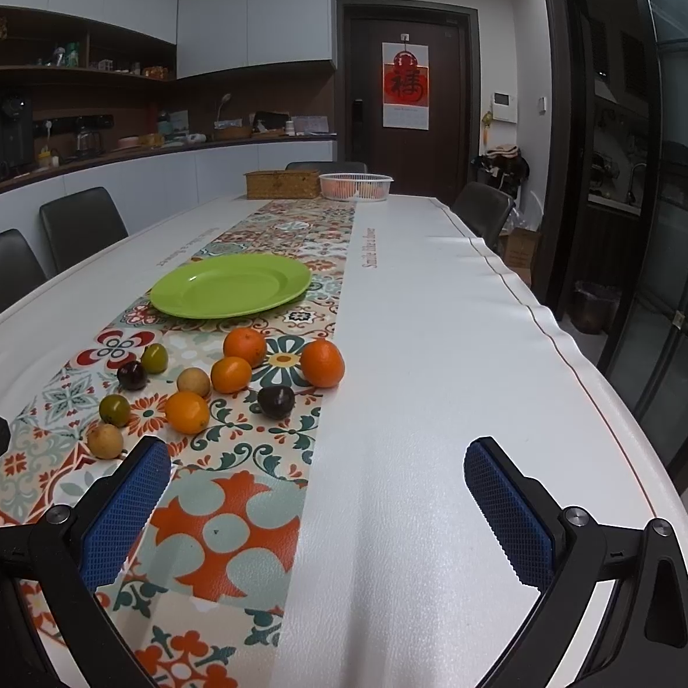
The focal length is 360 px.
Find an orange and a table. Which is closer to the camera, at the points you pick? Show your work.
Orange: pixel (323, 362), depth ≈ 28.4 cm
Table: pixel (429, 339), depth ≈ 37.0 cm
Depths: 28.4 < 37.0
Answer: orange
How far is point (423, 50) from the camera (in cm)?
188.6
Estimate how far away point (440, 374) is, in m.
0.316
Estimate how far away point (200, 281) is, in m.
0.508
